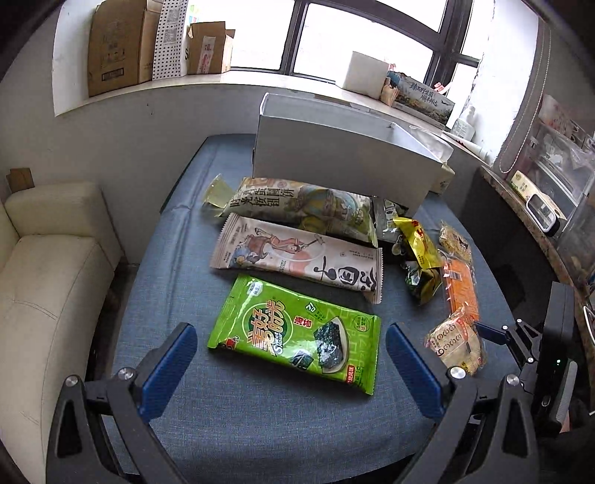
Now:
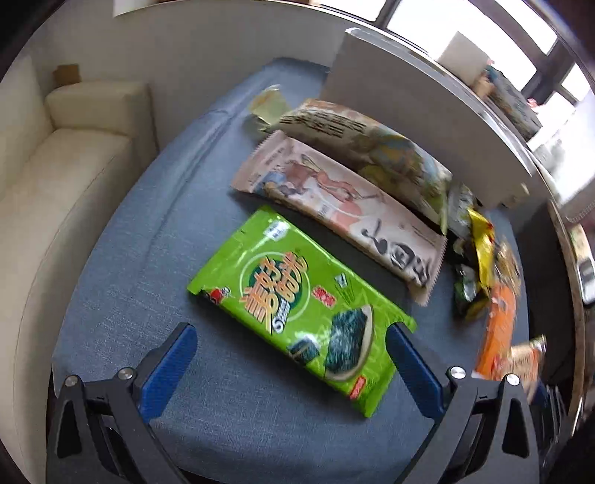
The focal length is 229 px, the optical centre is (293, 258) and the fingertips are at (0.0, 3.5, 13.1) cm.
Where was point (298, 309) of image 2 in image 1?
[288, 335]
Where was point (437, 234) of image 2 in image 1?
[372, 249]
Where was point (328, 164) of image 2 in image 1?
[275, 229]
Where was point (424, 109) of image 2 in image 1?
[336, 154]
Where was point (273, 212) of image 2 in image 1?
[248, 277]
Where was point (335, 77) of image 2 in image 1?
[261, 154]
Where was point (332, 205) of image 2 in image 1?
[287, 258]
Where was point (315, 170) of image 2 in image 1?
[268, 237]
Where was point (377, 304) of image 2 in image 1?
[342, 314]
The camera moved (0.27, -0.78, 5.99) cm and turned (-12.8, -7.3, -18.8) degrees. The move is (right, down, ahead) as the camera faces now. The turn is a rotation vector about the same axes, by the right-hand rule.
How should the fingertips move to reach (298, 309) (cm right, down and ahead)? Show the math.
Same point in image 1: (288, 335)
Lens distortion: too large to triangulate
Estimated depth ≈ 12.8 cm
Right of the camera = (x − centre x) × depth ÷ focal length = (298 − 293) × 12.8 ÷ 229 = 0.3 cm
Down from the camera = (y − centre y) × depth ÷ focal length = (309 − 258) × 12.8 ÷ 229 = 2.9 cm
Offset = (right, down, depth) − fingertips = (0.3, 2.9, 12.8) − (0.0, 3.5, 13.1) = (0.3, -0.6, -0.3) cm
Would the fingertips close on that exact spot? yes
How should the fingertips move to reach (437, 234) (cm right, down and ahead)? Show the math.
Same point in image 1: (372, 249)
Lens distortion: too large to triangulate
Estimated depth ≈ 16.6 cm
Right of the camera ≈ 12.3 cm
Down from the camera ≈ -2.0 cm
Offset = (right, down, depth) − fingertips = (12.3, -2.0, 16.6) − (0.0, 3.5, 13.1) = (12.3, -5.5, 3.5) cm
Would the fingertips close on that exact spot? no
